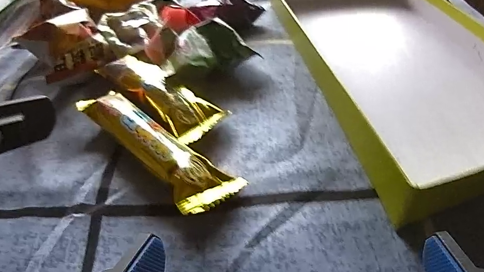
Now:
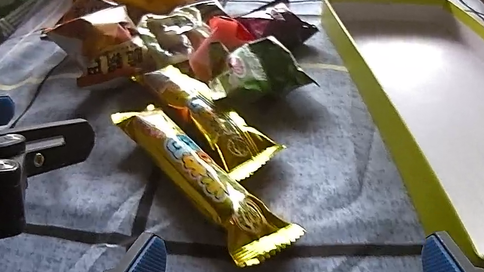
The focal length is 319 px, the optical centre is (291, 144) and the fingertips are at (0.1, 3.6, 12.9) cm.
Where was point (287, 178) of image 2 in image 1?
[233, 140]
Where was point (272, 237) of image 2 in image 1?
[217, 189]
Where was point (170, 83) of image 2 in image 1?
[127, 69]
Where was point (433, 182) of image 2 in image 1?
[371, 134]
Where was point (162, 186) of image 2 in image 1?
[123, 160]
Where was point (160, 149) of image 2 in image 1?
[118, 126]
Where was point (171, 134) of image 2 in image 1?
[126, 111]
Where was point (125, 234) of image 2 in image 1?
[90, 204]
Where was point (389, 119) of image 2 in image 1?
[328, 81]
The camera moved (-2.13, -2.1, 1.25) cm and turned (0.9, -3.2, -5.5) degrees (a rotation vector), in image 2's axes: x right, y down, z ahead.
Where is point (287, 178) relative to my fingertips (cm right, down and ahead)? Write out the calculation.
Match in image 1: (233, 140)
Lens distortion: small
Without the rotation = (233, 140) rotated by (-0.9, 3.2, 5.5) degrees = (252, 140)
Parallax in y = 140 - 178 = -38 px
Pixels from centre = 140 - 144 = -4 px
Depth = (focal length * move down - pixels from centre * move ahead) / parallax = (319 * (-2.1) - (-4) * 1.25) / (-38) = (-669.9 - (-5)) / (-38) = -664.9 / (-38) = 17.5 cm
Right of the camera = (x - centre x) * depth / focal length = (287 - 291) * 17.5 / 319 = -0.2 cm
Down from the camera = (y - centre y) * depth / focal length = (178 - 144) * 17.5 / 319 = 1.9 cm
From the fingertips = (right, down, depth) - fingertips = (-0.2, 1.9, 17.5) - (0.1, 3.6, 12.9) = (-0.3, -1.7, 4.6) cm
Between the fingers? no
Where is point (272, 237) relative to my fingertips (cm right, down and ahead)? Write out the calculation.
Match in image 1: (217, 189)
Lens distortion: small
Without the rotation = (217, 189) rotated by (-0.9, 3.2, 5.5) degrees = (231, 187)
Parallax in y = 187 - 237 = -50 px
Pixels from centre = 187 - 144 = 43 px
Depth = (focal length * move down - pixels from centre * move ahead) / parallax = (319 * (-2.1) - 43 * 1.25) / (-50) = (-669.9 - 53.75) / (-50) = -723.65 / (-50) = 14.5 cm
Right of the camera ≈ -0.9 cm
Down from the camera ≈ 4.4 cm
From the fingertips = (right, down, depth) - fingertips = (-0.9, 4.4, 14.5) - (0.1, 3.6, 12.9) = (-1.0, 0.8, 1.6) cm
Between the fingers? maybe
